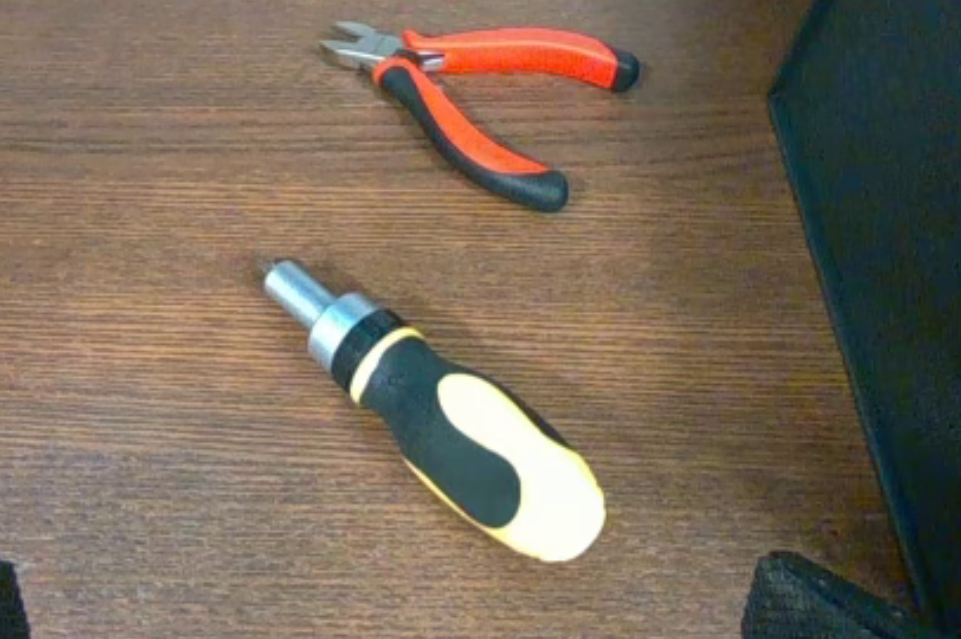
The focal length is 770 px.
The image puts the yellow-and-black screwdriver seen at (491, 457) at a depth of 6.8in.
Compared with the jaws, the yellow-and-black screwdriver seen at (491, 457) is off to the right.
